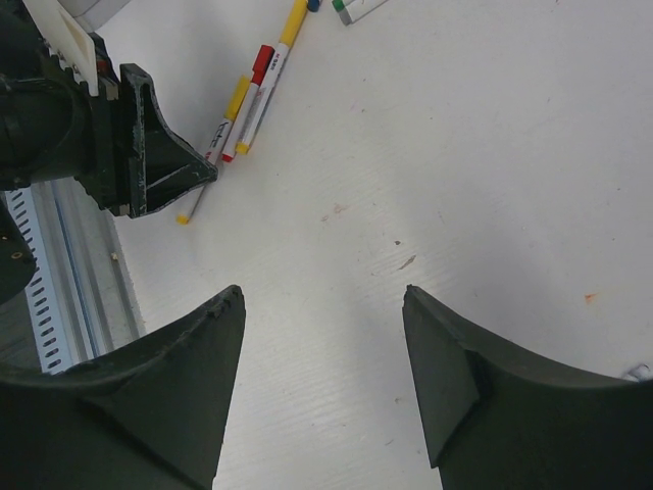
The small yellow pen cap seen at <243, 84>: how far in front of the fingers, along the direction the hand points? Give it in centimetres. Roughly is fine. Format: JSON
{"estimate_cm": 24}

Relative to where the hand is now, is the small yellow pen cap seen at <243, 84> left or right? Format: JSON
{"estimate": "left"}

